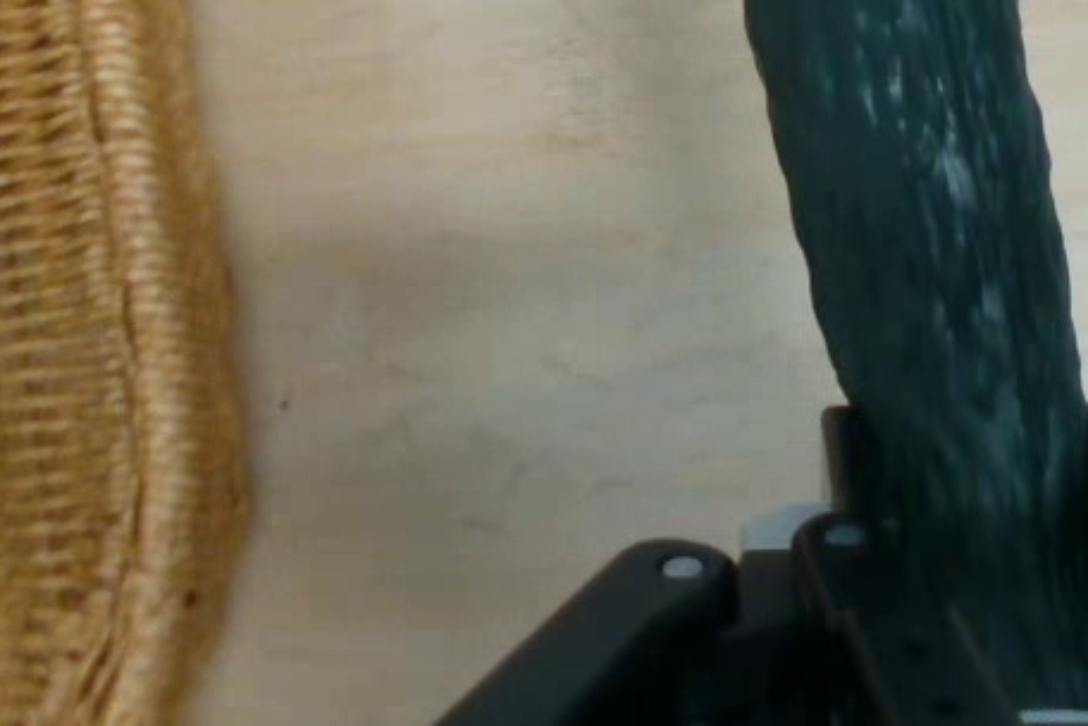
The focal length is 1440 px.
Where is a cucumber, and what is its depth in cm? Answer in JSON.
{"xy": [905, 137], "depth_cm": 17.0}
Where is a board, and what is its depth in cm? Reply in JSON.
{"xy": [511, 230], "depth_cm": 31.6}
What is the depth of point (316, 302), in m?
0.319
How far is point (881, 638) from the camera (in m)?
0.121
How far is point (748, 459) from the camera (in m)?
0.306
